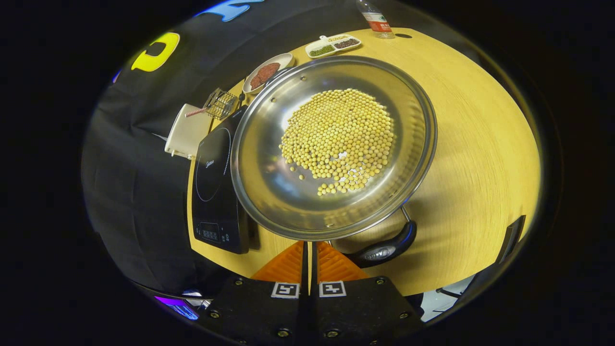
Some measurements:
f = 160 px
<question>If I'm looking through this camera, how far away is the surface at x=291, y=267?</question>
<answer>Estimated at 8.9cm.</answer>
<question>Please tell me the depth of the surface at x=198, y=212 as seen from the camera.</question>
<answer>I'd say 32.8cm.</answer>
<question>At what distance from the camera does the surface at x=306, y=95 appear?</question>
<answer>That's 22.5cm.</answer>
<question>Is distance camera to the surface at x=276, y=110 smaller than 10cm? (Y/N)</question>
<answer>N.</answer>
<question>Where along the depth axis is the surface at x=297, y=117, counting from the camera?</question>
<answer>The surface at x=297, y=117 sits about 23.4cm away.</answer>
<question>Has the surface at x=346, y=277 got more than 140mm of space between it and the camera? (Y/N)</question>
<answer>N.</answer>
